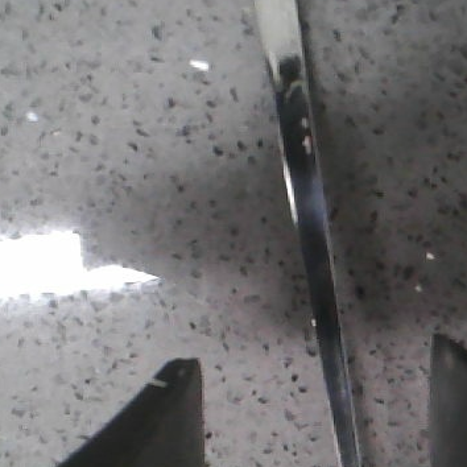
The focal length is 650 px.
1. How much lateral travel brings the tool tip in line with the spoon? (in meters) Number only. Positive means right.
-0.01
2. How much farther forward along the gripper's axis is the spoon than the fingertips? (in meters) Number only.
0.05
3. by how far is the spoon above or below the gripper axis in the wrist cam image
(in meters) Number only. Use signs: + is down.
-0.07
